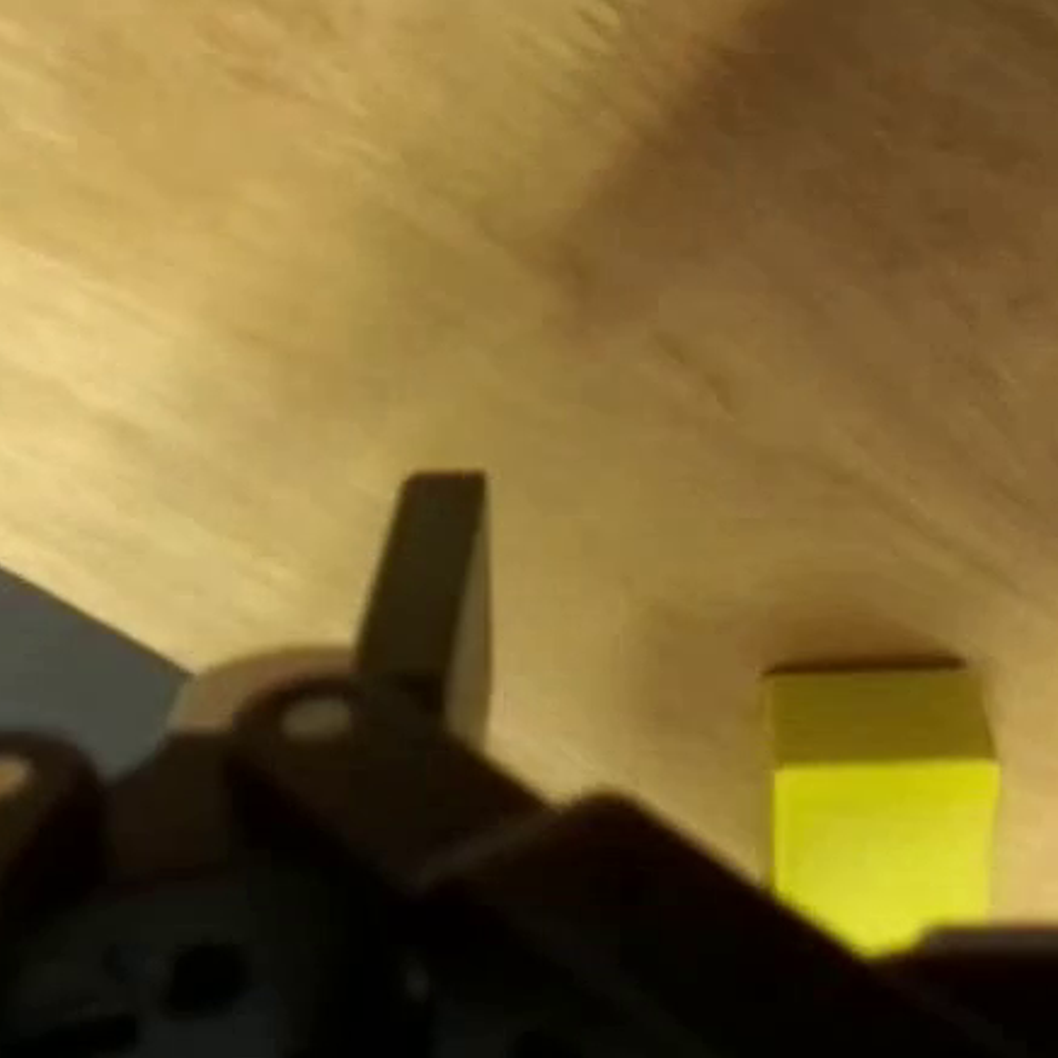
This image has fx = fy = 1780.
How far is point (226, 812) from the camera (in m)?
0.111
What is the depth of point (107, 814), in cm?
11.0
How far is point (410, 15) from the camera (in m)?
0.189
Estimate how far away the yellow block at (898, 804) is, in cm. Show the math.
Real size ≈ 2.8 cm
Endpoints: (768, 810), (997, 801)
Apparent size = √((997 - 768)² + (810 - 801)²) = 229 px
Distance = focal length · real size / apparent size = 1780 · 2.8 / 229 = 21.8 cm
